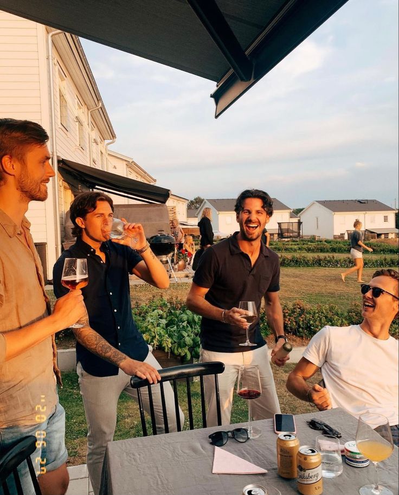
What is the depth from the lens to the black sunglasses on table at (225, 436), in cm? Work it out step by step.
Edges: (209, 440), (248, 433)
True size parallel to the image plane ≈ 17.5 cm
Apparent size = √((248 − 209)² + (440 − 433)²) = 40 px
Focal length ≈ 380 px
Distance from the camera = focal length × true size ÷ apparent size = 380 × 17.5 ÷ 40 = 166.2 cm
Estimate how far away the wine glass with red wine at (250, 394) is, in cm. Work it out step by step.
Edges: (249, 365), (249, 438)
True size parallel to the image plane ≈ 33.6 cm
Apparent size = 438 − 365 = 73 px
Distance from the camera = focal length × true size ÷ apparent size = 380 × 33.6 ÷ 73 = 174.9 cm
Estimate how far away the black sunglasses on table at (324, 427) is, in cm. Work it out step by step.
Edges: (308, 420), (340, 437)
True size parallel to the image plane ≈ 16.8 cm
Apparent size = √((340 − 308)² + (437 − 420)²) = 36 px
Distance from the camera = focal length × true size ÷ apparent size = 380 × 16.8 ÷ 36 = 177.3 cm
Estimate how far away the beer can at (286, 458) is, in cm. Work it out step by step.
Edges: (288, 432), (288, 479)
True size parallel to the image plane ≈ 16.7 cm
Apparent size = 479 − 432 = 47 px
Distance from the camera = focal length × true size ÷ apparent size = 380 × 16.7 ÷ 47 = 135.0 cm
